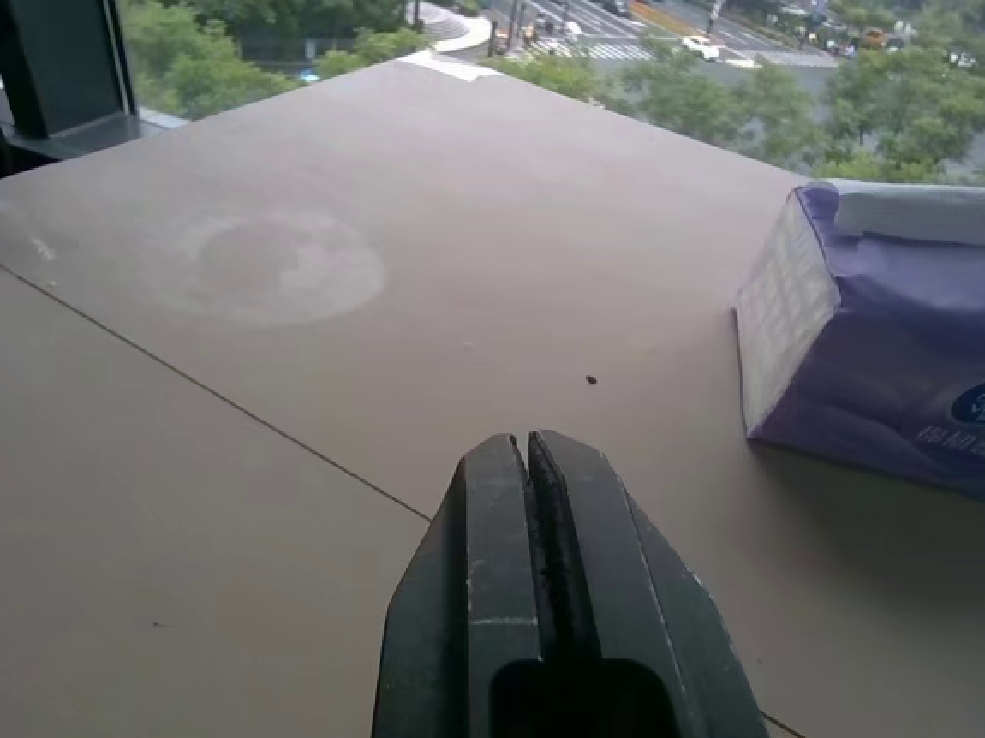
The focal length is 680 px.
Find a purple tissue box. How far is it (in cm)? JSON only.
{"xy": [891, 336], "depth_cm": 21.6}
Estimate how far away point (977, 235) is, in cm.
25.3
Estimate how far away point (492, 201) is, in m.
0.383
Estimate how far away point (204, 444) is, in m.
0.214
